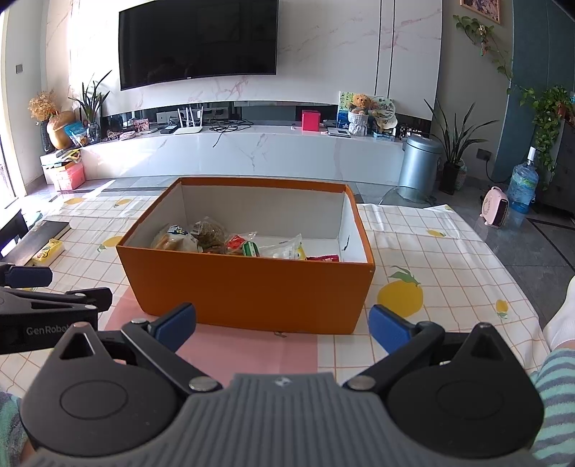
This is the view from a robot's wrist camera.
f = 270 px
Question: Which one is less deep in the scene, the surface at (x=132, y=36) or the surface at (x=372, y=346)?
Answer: Comparing the surface at (x=132, y=36) with the surface at (x=372, y=346), the nearer to the camera is the surface at (x=372, y=346).

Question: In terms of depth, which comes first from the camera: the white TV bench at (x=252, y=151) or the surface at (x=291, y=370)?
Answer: Of the white TV bench at (x=252, y=151) and the surface at (x=291, y=370), nearest the camera position is the surface at (x=291, y=370).

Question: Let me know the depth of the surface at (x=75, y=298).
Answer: The surface at (x=75, y=298) lies at roughly 12.5 cm from the camera.

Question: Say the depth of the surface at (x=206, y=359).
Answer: Along the camera's viewing axis, the surface at (x=206, y=359) is 29.0 cm out.

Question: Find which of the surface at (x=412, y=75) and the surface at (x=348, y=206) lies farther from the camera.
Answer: Between the surface at (x=412, y=75) and the surface at (x=348, y=206), the object deeper in the scene is the surface at (x=412, y=75).

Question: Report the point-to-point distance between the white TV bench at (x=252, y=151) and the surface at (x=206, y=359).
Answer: Between the white TV bench at (x=252, y=151) and the surface at (x=206, y=359), the distance is 159.8 cm.

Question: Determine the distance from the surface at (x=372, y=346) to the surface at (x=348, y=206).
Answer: The 3D distance between the surface at (x=372, y=346) and the surface at (x=348, y=206) comes to 21.4 cm.

